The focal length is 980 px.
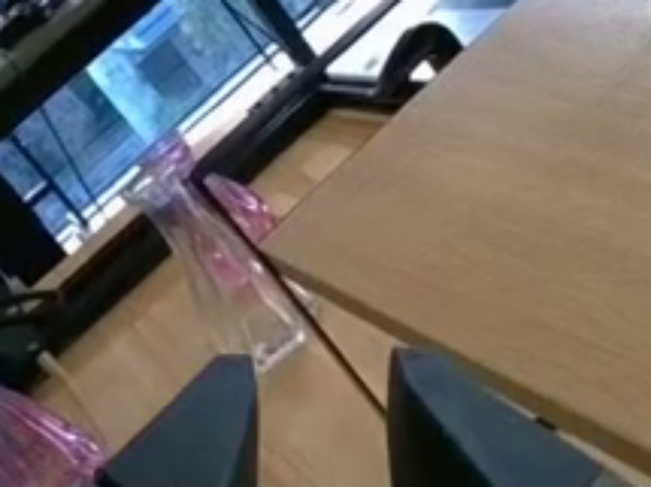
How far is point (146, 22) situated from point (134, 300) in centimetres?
300.9

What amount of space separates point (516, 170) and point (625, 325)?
0.258 ft

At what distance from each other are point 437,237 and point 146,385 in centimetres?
40.7

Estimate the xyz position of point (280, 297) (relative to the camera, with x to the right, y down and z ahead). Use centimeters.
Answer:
(-2.8, 3.2, 59.0)

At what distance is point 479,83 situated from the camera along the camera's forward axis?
330mm

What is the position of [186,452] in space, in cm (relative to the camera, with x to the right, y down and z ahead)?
(-1.1, 1.7, 7.8)

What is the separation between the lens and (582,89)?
11.28 inches

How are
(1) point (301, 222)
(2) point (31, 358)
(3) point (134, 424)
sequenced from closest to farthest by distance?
(1) point (301, 222)
(3) point (134, 424)
(2) point (31, 358)

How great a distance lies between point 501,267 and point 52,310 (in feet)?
2.00

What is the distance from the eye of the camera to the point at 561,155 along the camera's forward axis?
10.49 inches

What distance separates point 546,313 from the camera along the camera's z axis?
0.22 metres

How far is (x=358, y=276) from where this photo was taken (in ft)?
0.92

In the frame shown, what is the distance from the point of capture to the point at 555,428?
20.1 cm

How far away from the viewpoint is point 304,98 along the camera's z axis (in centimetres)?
83.4

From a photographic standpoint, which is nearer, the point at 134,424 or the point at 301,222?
the point at 301,222

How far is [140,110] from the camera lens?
368.7cm

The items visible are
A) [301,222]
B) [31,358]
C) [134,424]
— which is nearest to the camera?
[301,222]

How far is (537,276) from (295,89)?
65.1 cm

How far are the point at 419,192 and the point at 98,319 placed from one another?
52.8 centimetres

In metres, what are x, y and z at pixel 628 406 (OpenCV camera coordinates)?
(0.055, 0.030, 0.189)

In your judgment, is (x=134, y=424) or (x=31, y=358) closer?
(x=134, y=424)

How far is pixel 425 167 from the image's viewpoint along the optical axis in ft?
1.00
